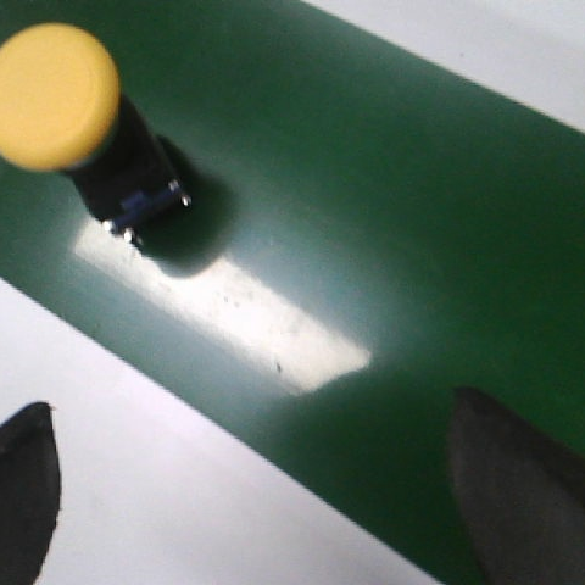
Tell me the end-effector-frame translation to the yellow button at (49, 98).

Left by 48 mm, up by 61 mm, forward by 44 mm

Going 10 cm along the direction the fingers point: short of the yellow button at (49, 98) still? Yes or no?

No

